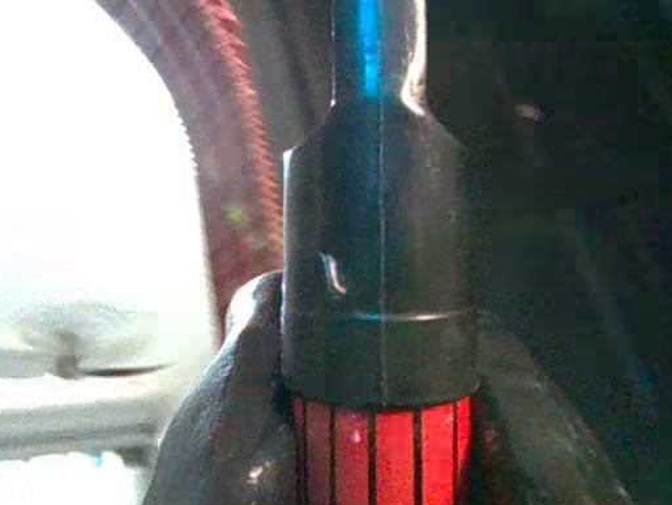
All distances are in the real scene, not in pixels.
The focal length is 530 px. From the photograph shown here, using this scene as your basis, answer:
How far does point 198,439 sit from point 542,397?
40mm

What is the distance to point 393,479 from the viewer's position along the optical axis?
0.188ft

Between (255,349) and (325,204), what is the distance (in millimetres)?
22

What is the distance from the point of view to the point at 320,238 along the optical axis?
0.061m

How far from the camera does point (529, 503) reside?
2.13 inches

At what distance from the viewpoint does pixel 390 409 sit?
5.7cm

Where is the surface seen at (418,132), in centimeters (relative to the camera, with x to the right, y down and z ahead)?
(0.9, -1.3, 6.1)

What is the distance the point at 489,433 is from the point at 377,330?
0.018 m

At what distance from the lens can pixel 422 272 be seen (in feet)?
0.192

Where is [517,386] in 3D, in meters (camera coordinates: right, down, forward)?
(0.022, 0.016, 0.064)

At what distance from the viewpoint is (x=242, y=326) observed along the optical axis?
0.242 ft

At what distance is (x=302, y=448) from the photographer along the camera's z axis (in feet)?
0.203

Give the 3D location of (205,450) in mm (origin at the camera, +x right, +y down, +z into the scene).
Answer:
(-14, 21, 56)

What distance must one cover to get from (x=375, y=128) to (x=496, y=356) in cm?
3.3

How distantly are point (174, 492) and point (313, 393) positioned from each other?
0.059 ft

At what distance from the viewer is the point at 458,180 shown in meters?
0.062

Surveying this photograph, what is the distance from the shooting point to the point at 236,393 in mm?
62
